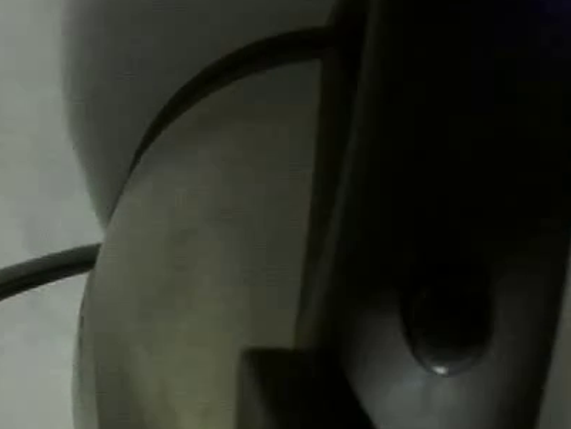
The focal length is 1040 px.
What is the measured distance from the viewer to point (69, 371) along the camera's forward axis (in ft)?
1.45

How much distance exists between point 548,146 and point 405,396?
0.05 m

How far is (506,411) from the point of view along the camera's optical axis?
6.83 inches

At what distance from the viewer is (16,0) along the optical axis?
38.4 centimetres

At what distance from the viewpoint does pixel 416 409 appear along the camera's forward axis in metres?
0.17

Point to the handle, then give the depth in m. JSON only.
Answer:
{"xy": [476, 26], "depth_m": 0.184}

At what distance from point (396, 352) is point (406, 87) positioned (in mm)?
44

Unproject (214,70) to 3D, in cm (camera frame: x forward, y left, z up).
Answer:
(38.9, 2.7, 5.2)

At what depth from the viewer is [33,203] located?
16.26 inches

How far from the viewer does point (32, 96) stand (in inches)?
15.62

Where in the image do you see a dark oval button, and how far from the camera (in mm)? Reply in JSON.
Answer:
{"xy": [449, 322], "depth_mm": 173}

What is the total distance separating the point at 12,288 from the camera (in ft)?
1.40

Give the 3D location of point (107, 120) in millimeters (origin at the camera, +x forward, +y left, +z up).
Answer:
(400, 68, 36)

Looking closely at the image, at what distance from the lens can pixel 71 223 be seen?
0.42m
